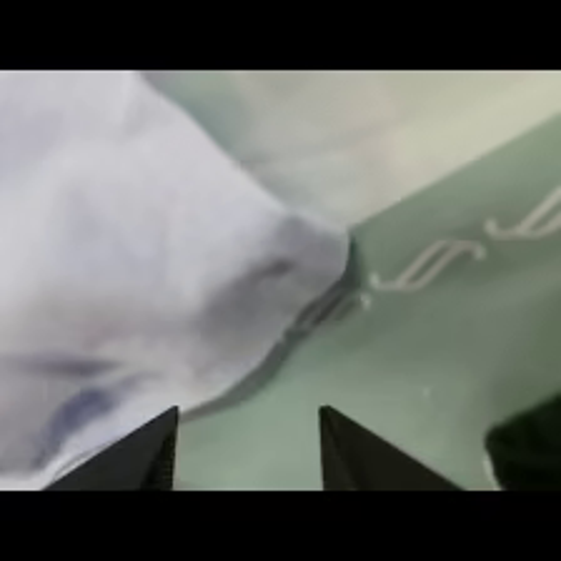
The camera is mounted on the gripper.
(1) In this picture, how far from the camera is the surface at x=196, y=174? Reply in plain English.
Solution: That's 203 mm.
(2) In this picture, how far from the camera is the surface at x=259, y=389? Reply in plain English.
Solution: That's 224 mm.
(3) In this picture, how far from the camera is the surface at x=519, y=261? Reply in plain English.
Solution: That's 155 mm.
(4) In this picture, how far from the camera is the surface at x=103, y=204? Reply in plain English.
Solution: That's 235 mm.
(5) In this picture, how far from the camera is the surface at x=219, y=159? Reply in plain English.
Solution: That's 196 mm.
